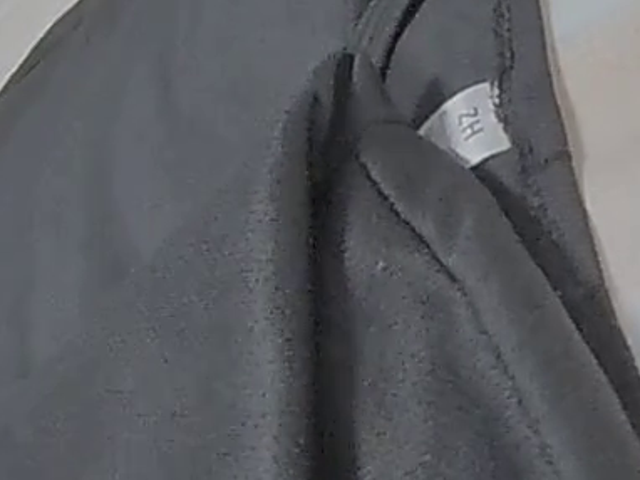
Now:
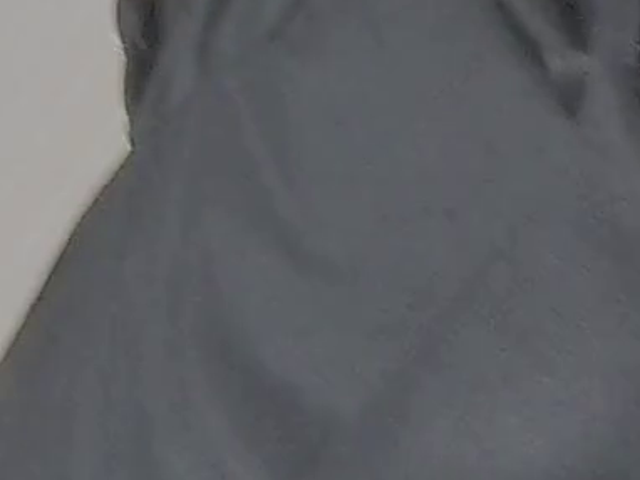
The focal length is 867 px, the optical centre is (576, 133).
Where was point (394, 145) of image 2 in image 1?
[248, 33]
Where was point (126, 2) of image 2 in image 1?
out of view
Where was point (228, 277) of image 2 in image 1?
[122, 104]
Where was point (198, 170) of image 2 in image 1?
[142, 7]
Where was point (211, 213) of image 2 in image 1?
[135, 47]
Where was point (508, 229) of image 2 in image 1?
[270, 131]
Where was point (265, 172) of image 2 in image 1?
[176, 24]
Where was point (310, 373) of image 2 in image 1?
[132, 201]
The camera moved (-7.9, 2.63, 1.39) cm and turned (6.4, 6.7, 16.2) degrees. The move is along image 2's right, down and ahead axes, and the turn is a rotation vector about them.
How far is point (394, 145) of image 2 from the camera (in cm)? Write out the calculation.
In image 1: (248, 33)
Lens distortion: too large to triangulate
Depth by eye ≈ 22.1 cm
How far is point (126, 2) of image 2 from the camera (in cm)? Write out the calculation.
In image 1: out of view, so can't triangulate
Depth by eye ≈ 35.3 cm
